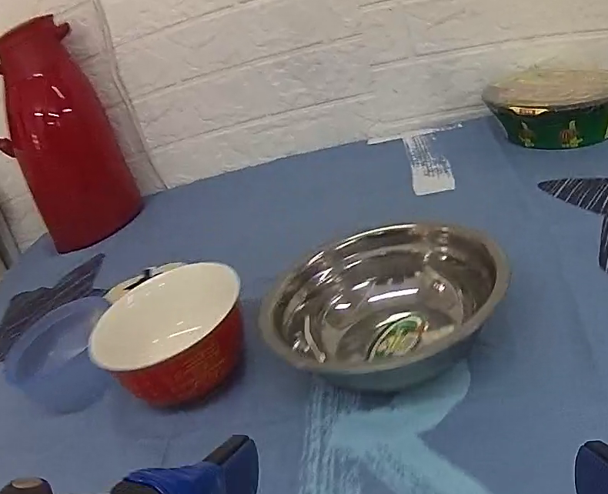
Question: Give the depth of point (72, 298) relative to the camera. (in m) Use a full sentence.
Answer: From where the picture was taken, point (72, 298) is about 0.573m away.

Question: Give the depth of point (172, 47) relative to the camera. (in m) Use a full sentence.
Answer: From where the picture was taken, point (172, 47) is about 0.700m away.

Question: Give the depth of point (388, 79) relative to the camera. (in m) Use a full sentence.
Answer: From where the picture was taken, point (388, 79) is about 0.680m away.

